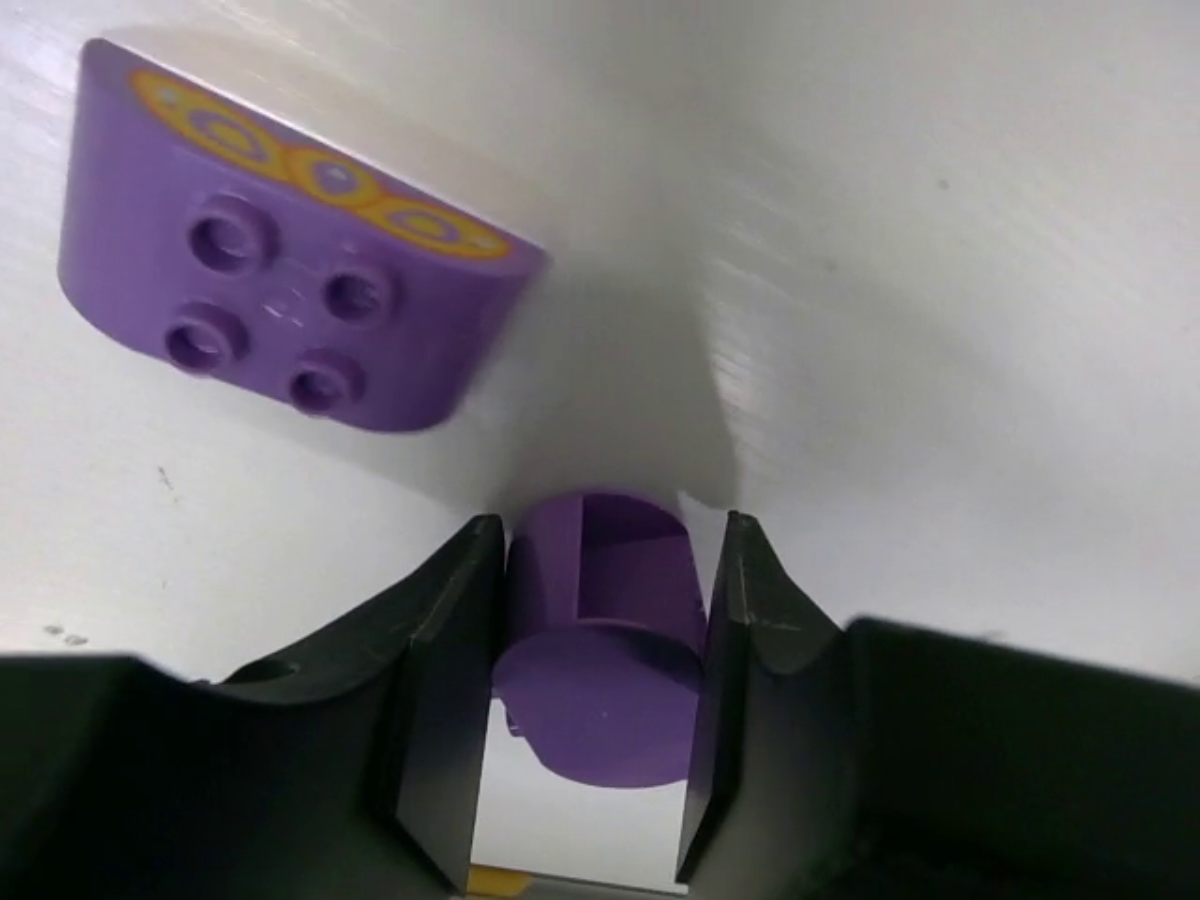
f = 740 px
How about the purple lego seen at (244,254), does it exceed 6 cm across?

no

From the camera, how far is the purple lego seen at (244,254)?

3.6 in

